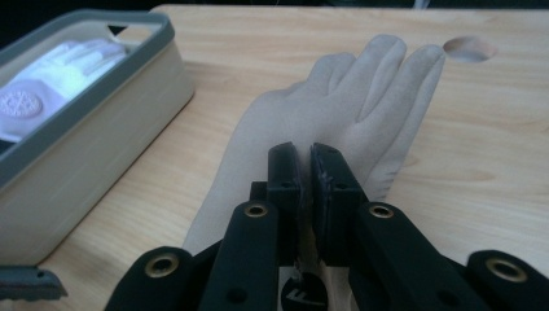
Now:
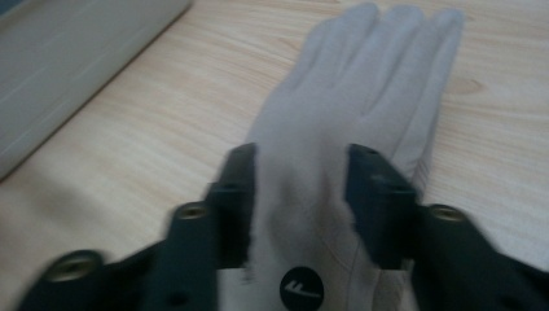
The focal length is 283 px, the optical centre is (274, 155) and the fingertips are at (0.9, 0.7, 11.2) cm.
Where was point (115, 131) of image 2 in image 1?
[140, 208]
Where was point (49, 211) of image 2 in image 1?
[89, 277]
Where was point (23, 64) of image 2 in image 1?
[73, 164]
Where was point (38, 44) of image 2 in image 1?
[84, 148]
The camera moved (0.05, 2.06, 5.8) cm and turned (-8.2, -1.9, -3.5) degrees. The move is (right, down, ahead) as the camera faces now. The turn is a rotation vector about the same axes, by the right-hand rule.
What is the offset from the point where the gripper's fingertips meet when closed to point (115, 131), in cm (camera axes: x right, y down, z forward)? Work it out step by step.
In image 1: (140, 208)
Lens distortion: small
With the camera's turn undone = (140, 208) rotated by (8.2, 1.9, 3.5) degrees = (151, 159)
Disparity in x = 151 - 115 = 36 px
Pixels from centre = 151 - 274 = -123 px
Depth = (focal length * move right - pixels from centre * move ahead) / disparity = (283 * 0.05 - (-123) * 5.8) / 36 = (14.15 - (-713.4)) / 36 = 727.55 / 36 = 20.2 cm
Right of the camera = (x - centre x) * depth / focal length = (115 - 274) * 20.2 / 283 = -11.3 cm
Down from the camera = (y - centre y) * depth / focal length = (131 - 155) * 20.2 / 283 = -1.7 cm
Offset = (right, down, depth) - fingertips = (-11.3, -1.7, 20.2) - (0.9, 0.7, 11.2) = (-12.2, -2.4, 9.0) cm
Between the fingers? no
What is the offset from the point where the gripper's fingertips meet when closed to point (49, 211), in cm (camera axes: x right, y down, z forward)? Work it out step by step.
In image 1: (89, 277)
Lens distortion: small
With the camera's turn undone = (89, 277) rotated by (8.2, 1.9, 3.5) degrees = (105, 219)
Disparity in x = 105 - 49 = 56 px
Pixels from centre = 105 - 274 = -169 px
Depth = (focal length * move right - pixels from centre * move ahead) / disparity = (283 * 0.05 - (-169) * 5.8) / 56 = (14.15 - (-980.2)) / 56 = 994.35 / 56 = 17.8 cm
Right of the camera ~ -14.3 cm
Down from the camera ~ 3.6 cm
Offset = (right, down, depth) - fingertips = (-14.3, 3.6, 17.8) - (0.9, 0.7, 11.2) = (-15.2, 2.9, 6.6) cm
Between the fingers? no
